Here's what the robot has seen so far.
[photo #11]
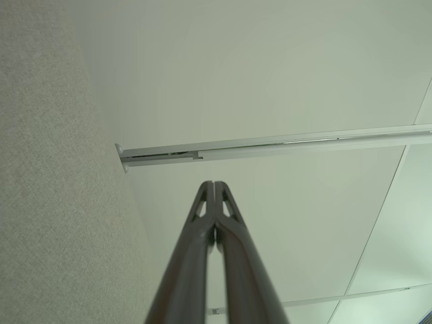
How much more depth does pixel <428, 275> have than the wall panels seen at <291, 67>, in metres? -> The camera's distance to pixel <428, 275> is greater than its distance to the wall panels seen at <291, 67> by 0.538 metres.
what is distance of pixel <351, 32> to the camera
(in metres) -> From the lens, pixel <351, 32> is about 0.605 metres away.
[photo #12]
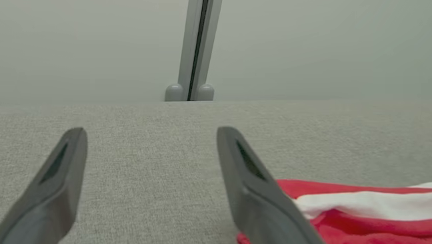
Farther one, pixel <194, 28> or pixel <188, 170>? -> Between pixel <194, 28> and pixel <188, 170>, the object deeper in the scene is pixel <194, 28>.
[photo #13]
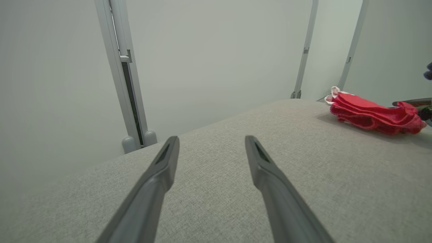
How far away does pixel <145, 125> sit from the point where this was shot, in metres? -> Along the camera's viewing axis, pixel <145, 125> is 0.575 metres out.
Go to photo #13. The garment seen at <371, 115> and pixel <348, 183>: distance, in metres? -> The straight-line distance between the garment seen at <371, 115> and pixel <348, 183> is 0.161 metres.
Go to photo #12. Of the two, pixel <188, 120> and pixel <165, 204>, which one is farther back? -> Comparing how far pixel <188, 120> and pixel <165, 204> are from the camera, the farther is pixel <188, 120>.
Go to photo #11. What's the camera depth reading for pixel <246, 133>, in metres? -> Pixel <246, 133> has a depth from the camera of 0.739 metres.
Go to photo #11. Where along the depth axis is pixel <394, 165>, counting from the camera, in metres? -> The range from the camera to pixel <394, 165> is 0.819 metres.
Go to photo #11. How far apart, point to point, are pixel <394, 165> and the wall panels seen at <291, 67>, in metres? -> The wall panels seen at <291, 67> lies at a distance from pixel <394, 165> of about 0.577 metres.
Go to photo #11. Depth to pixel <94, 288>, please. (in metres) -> Pixel <94, 288> sits 0.254 metres from the camera.
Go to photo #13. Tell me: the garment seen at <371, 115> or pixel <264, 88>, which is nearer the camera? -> Between the garment seen at <371, 115> and pixel <264, 88>, the lens is nearest to the garment seen at <371, 115>.
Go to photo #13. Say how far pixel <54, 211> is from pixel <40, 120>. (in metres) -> Pixel <54, 211> and pixel <40, 120> are 0.357 metres apart.
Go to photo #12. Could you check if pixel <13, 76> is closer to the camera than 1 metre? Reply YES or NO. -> YES.
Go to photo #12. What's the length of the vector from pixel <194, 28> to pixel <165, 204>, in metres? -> Measured in 3D, the distance from pixel <194, 28> to pixel <165, 204> is 0.513 metres.
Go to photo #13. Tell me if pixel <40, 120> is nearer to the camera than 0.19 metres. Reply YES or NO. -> NO.
